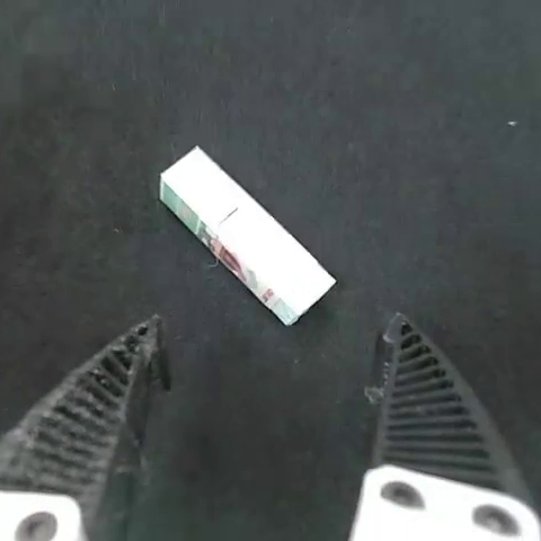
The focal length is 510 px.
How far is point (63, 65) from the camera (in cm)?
20.3
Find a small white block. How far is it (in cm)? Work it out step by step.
Location: (246, 237)
Edge pixels: (173, 165), (313, 304)
Span in the image = sqrt((313 - 173)**2 + (304 - 165)**2) = 197 px
Physical span ~ 6.9 cm
Distance from the camera = focal length * physical span / span in the image = 510 * 6.9 / 197 = 17.9 cm
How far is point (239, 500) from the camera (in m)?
0.167
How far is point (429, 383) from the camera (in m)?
0.102
